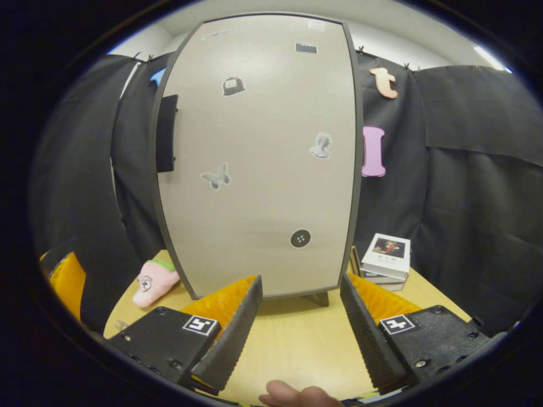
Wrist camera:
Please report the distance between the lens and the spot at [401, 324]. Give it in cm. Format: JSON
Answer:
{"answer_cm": 5.2}
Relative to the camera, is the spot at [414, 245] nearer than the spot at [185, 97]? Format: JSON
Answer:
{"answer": false}
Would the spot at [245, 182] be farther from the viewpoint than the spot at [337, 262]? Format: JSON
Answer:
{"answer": false}
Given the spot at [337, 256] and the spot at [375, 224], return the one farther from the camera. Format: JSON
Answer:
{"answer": "spot at [375, 224]"}
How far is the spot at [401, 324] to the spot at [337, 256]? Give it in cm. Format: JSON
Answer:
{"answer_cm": 30.4}
